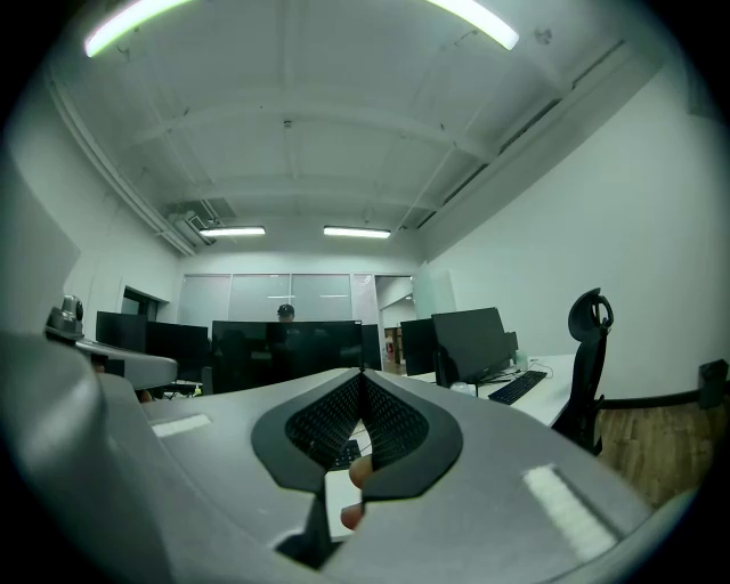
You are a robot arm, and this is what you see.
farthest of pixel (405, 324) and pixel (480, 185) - Pixel (480, 185)
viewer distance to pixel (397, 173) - 2.56 metres
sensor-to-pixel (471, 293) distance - 2.51 metres
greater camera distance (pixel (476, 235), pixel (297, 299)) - Pixel (297, 299)
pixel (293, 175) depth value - 2.33 metres
